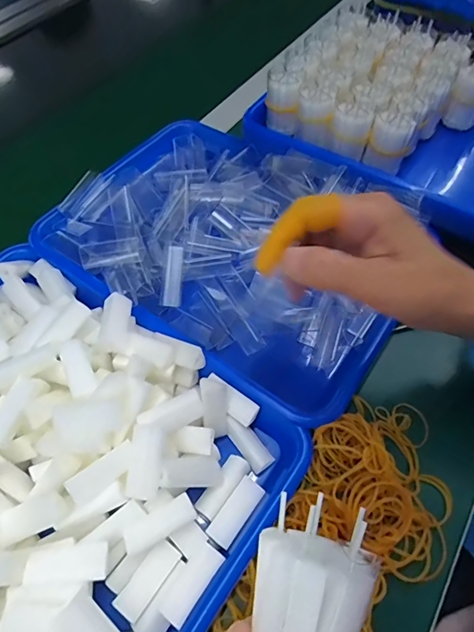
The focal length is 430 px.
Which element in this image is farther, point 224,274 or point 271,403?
point 224,274

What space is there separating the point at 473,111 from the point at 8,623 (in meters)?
0.62

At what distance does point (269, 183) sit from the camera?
436mm

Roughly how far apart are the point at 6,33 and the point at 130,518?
7.365 feet

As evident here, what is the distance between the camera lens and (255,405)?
0.31 meters

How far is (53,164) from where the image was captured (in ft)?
5.39

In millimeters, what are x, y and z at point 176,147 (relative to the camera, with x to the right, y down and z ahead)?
(-68, -191, 481)

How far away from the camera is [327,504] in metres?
0.29

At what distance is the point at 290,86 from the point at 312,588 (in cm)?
44.4

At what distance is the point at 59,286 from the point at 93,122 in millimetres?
1525

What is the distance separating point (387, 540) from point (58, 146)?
176.4cm

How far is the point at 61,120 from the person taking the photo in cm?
164.2

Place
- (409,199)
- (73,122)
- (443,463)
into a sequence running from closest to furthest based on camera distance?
(443,463), (409,199), (73,122)

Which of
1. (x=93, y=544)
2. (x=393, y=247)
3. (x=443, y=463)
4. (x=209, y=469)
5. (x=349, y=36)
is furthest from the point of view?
(x=349, y=36)

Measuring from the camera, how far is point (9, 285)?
363 mm

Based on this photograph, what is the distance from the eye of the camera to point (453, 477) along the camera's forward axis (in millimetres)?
351

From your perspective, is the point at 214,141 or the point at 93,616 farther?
the point at 214,141

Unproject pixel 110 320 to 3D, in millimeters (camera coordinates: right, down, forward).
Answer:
(-96, 4, 321)

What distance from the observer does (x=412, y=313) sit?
0.23 metres

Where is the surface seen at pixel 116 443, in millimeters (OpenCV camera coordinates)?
(-80, 84, 281)

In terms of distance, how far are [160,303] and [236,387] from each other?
105 millimetres

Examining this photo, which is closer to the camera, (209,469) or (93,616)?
(93,616)

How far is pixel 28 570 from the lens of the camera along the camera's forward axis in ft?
0.81
